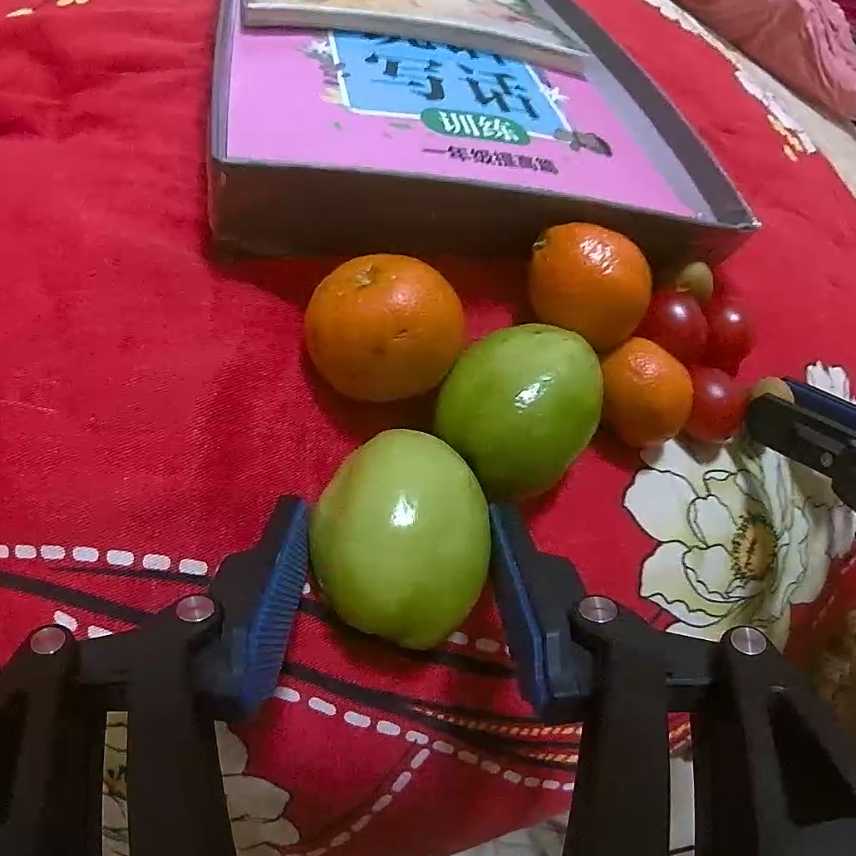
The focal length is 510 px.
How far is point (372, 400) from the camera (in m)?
0.140
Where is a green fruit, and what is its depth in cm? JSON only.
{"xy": [401, 538], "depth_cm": 9.7}
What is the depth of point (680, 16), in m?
0.404
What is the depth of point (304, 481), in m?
0.125
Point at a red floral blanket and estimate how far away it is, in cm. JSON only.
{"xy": [18, 407], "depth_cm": 10.5}
